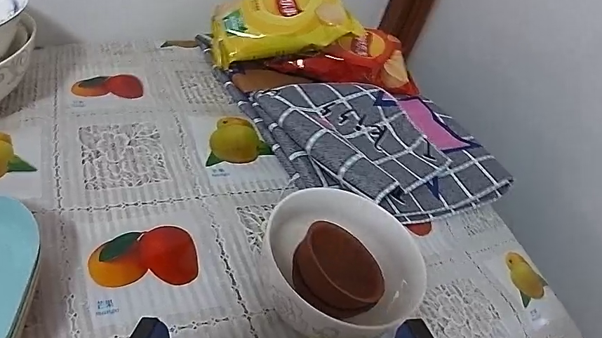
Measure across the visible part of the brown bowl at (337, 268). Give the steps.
Real span ~ 6.8 cm
Edges: (299, 244), (377, 302)
Span in the image = sqrt((377 - 299)**2 + (302 - 244)**2) = 97 px
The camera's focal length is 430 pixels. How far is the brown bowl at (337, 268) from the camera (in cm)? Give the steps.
Distance from the camera = focal length * real span / span in the image = 430 * 6.8 / 97 = 30.1 cm
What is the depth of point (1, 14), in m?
0.373
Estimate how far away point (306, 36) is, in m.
0.486
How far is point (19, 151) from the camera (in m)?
0.338
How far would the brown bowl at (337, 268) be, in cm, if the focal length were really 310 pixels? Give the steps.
Distance from the camera = focal length * real span / span in the image = 310 * 6.8 / 97 = 21.7 cm
